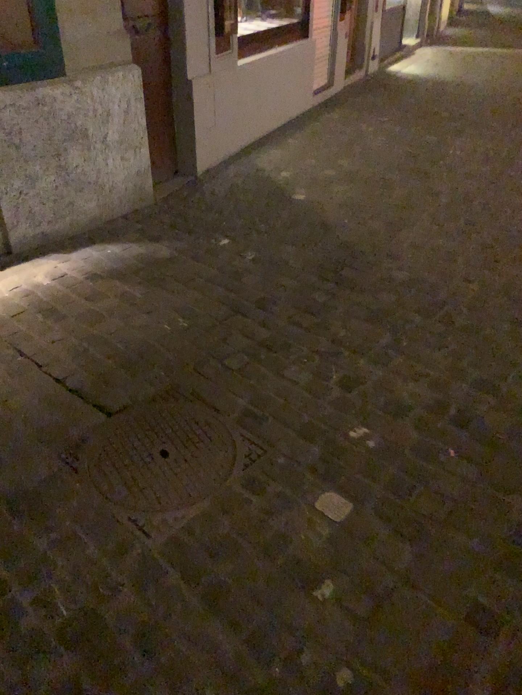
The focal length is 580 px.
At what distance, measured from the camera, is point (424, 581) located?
149cm

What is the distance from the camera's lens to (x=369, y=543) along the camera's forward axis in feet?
5.19

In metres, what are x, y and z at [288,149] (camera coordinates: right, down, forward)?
(0.24, -1.60, 4.82)

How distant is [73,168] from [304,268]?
1.34 meters

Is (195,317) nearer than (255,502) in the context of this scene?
No

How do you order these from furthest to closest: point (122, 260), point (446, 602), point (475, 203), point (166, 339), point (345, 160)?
point (345, 160), point (475, 203), point (122, 260), point (166, 339), point (446, 602)

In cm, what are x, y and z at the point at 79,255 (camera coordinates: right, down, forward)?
(-95, -45, 303)

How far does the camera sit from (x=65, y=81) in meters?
2.88

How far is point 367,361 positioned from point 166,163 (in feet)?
6.95

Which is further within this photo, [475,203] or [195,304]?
[475,203]

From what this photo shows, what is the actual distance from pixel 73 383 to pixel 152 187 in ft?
6.31

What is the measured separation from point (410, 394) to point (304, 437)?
1.56 feet

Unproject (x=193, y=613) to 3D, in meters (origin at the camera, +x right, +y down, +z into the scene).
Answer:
(-0.16, 0.66, 1.39)

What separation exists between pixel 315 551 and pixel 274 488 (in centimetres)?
24

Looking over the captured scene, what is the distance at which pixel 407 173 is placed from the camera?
445 centimetres

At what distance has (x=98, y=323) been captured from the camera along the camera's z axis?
8.08ft

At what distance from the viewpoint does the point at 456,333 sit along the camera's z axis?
2.50m

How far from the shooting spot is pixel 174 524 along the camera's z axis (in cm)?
161

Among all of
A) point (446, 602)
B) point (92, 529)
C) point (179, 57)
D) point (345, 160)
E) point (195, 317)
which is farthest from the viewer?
point (345, 160)

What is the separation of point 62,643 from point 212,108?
12.2ft

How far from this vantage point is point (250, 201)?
377 centimetres

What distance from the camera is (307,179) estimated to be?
4207mm

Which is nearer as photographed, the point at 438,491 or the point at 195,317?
the point at 438,491
